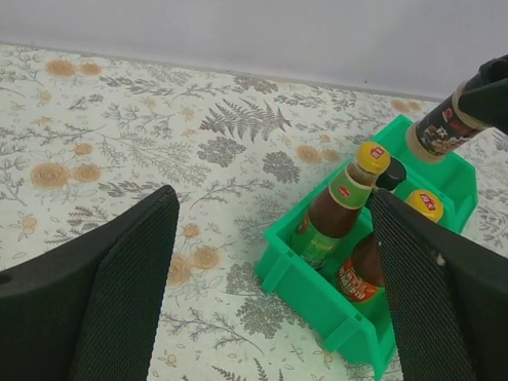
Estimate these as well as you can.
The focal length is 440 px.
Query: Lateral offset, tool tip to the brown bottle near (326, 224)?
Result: 4.9 cm right.
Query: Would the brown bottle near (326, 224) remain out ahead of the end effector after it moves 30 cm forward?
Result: No.
